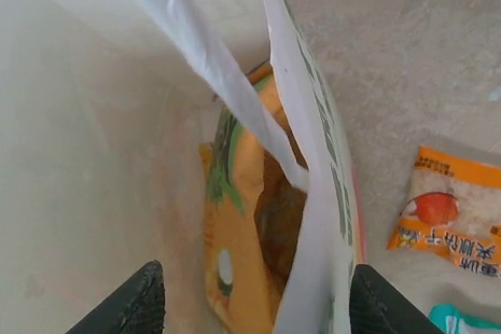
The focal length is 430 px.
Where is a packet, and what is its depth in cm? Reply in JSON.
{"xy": [471, 213], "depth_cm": 28.1}
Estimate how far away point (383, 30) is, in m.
0.35
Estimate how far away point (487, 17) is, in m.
0.32
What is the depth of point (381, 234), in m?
0.31
